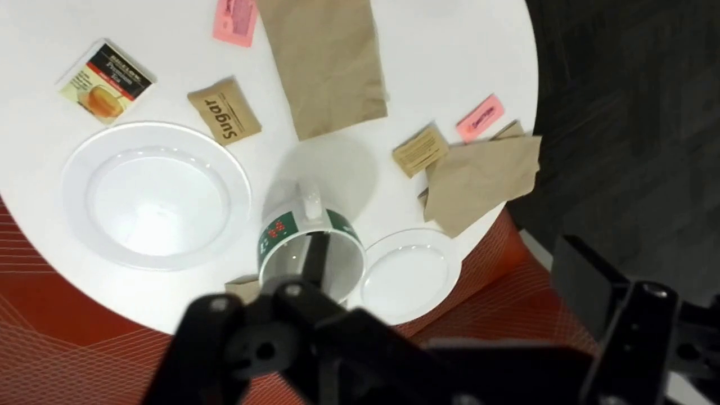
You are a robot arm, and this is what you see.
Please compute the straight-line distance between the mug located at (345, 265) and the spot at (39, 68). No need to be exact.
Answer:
around 35 cm
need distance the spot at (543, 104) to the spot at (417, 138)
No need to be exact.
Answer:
around 112 cm
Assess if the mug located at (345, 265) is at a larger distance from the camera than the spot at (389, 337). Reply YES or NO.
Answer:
YES
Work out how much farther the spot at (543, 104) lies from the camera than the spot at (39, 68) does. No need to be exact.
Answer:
around 108 cm
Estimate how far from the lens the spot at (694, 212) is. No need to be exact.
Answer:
around 203 cm
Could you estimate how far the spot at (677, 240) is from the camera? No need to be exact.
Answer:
around 211 cm
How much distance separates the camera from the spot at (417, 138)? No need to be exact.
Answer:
around 49 cm
